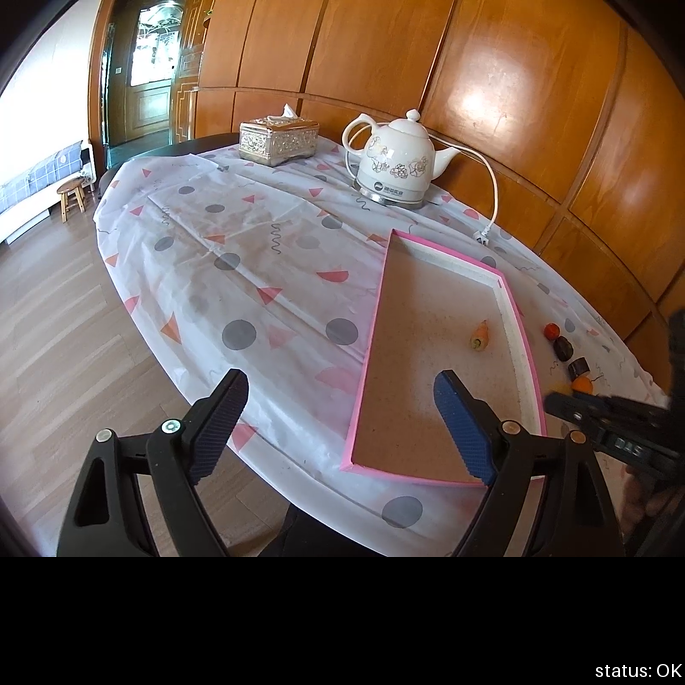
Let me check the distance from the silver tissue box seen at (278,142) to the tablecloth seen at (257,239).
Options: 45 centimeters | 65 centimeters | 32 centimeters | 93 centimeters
32 centimeters
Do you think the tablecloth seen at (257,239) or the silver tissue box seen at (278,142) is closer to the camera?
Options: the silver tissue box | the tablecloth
the tablecloth
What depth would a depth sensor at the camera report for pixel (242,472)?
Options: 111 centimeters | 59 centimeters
59 centimeters
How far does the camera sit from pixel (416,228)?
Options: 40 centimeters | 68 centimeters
40 centimeters
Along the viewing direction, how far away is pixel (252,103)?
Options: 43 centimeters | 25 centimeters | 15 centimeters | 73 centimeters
73 centimeters
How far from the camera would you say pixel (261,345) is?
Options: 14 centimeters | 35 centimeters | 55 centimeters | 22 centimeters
22 centimeters
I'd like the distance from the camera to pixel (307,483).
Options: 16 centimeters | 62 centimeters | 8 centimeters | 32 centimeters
16 centimeters
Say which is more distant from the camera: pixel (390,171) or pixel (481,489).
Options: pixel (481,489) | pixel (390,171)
pixel (390,171)
